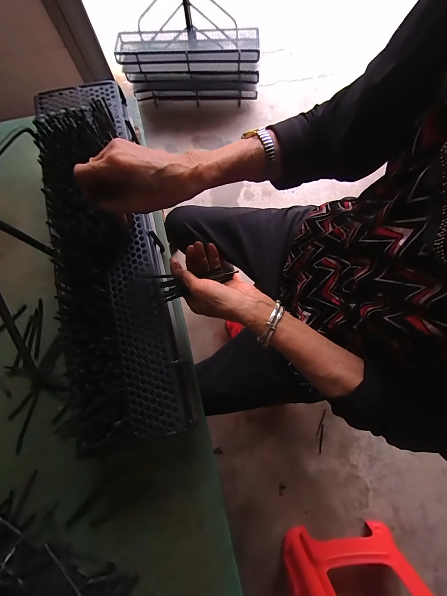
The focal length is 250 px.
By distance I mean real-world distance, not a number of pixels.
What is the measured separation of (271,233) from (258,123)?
1166 millimetres

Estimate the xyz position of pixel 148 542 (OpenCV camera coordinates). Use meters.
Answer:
(-0.111, 0.367, 0.354)

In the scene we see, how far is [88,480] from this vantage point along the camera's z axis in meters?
0.380

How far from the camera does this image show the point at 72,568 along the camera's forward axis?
34.9cm

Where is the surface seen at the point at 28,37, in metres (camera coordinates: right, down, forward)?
(-0.867, -1.161, 1.225)

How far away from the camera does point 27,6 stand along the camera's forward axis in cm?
117.9

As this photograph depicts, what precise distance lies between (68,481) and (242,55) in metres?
1.553

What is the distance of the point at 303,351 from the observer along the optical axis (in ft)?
0.952

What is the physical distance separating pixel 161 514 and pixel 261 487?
643 millimetres

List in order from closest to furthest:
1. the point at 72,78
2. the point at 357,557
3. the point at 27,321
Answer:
1. the point at 27,321
2. the point at 357,557
3. the point at 72,78

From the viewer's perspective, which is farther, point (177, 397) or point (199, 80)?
point (199, 80)

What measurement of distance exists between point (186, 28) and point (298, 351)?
153.9 cm

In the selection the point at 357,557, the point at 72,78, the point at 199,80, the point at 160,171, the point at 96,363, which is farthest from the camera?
the point at 72,78

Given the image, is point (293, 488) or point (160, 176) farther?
point (293, 488)

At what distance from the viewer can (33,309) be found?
1.518 feet

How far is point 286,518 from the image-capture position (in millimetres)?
830

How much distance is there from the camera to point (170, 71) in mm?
1215

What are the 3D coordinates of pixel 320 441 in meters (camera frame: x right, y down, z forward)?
(0.372, 0.549, 0.887)

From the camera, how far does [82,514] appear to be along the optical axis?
1.207ft

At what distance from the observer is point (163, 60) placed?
3.851ft

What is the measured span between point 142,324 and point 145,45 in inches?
58.54

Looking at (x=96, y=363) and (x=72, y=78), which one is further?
(x=72, y=78)

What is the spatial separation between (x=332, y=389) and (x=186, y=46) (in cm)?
162.9
